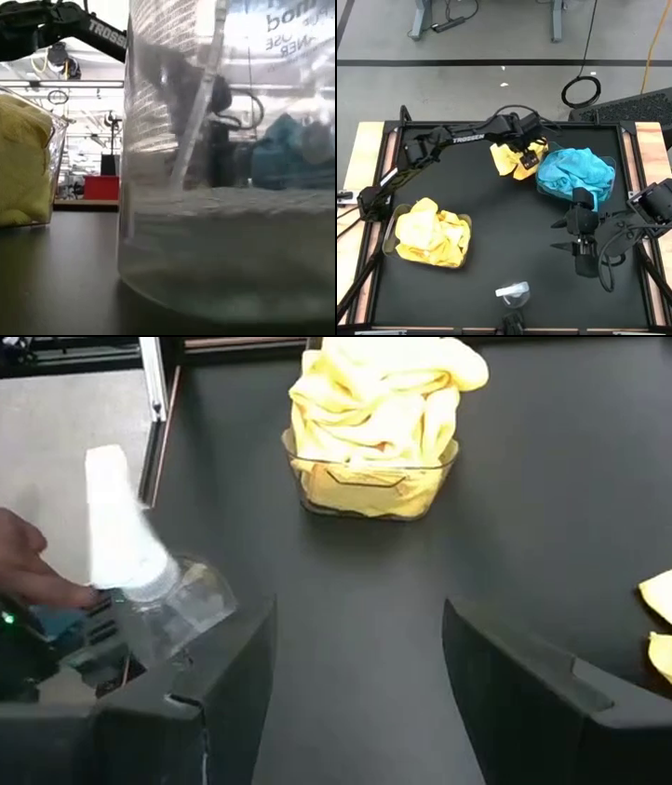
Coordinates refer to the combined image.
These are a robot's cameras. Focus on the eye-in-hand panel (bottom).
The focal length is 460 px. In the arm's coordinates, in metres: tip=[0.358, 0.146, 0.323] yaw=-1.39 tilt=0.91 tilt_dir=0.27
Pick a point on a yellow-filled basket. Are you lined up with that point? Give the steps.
Yellow-filled basket: pixel (376, 475)
Going straight down, the gripper lands at: (377, 756)
Offset right in the picture ≈ 0.015 m
Offset up in the picture ≈ 0.225 m
Picture right, in the arm's axes = (cos(yaw), sin(yaw)) = (cos(-1.39), sin(-1.39)) = (0.180, -0.984)
Picture up, in the arm's axes = (-sin(yaw), cos(yaw)) = (0.984, 0.180)
Move = offset right × picture right + offset up × picture up = 0.015 × (0.180, -0.984) + 0.225 × (0.984, 0.180) = (0.224, 0.026) m
Goal = tip + move = (0.358, 0.146) + (0.224, 0.026) = (0.582, 0.172) m
Length of the move = √(0.224² + 0.026²) = 0.226 m
Lined up (within 0.02 m)? 0.226 ≥ 0.02, so no
